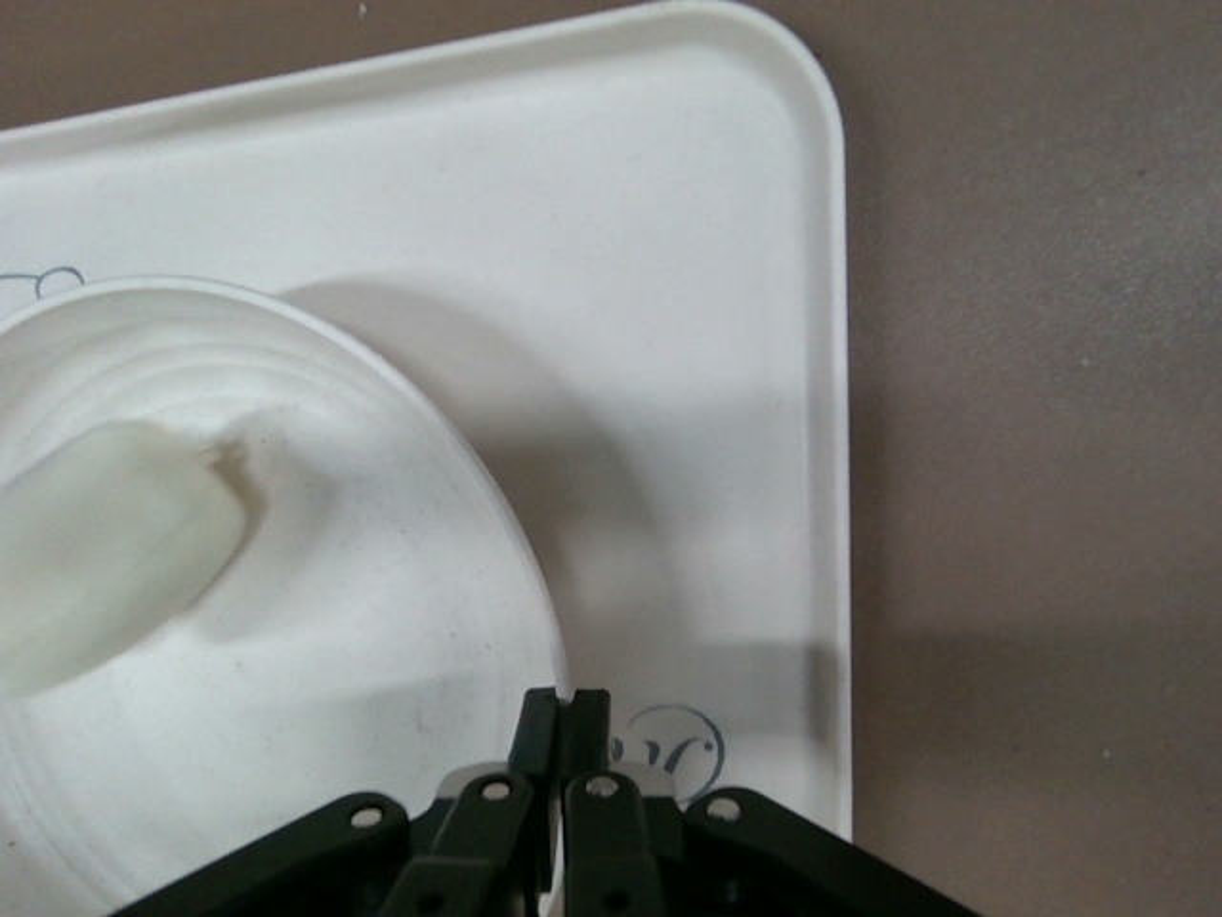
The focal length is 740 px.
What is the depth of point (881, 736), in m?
0.167
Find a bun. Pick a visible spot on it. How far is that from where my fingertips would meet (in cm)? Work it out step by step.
Where the fingertips would meet: pixel (567, 730), depth ≈ 16.4 cm
Bun: pixel (107, 543), depth ≈ 17.0 cm
Ahead = object depth - fingertip depth = 17.0 - 16.4 = 0.6 cm
Right of the fingertips ≈ -10.7 cm
Down from the fingertips ≈ -4.1 cm
Total distance = sqrt(ahead^2 + right^2 + down^2) = sqrt(0.6^2 + (-10.7)^2 + (-4.1)^2) = 11.5 cm
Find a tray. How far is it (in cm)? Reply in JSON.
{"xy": [671, 365], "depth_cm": 16.9}
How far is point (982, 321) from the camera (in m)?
0.152
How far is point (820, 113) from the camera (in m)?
0.149
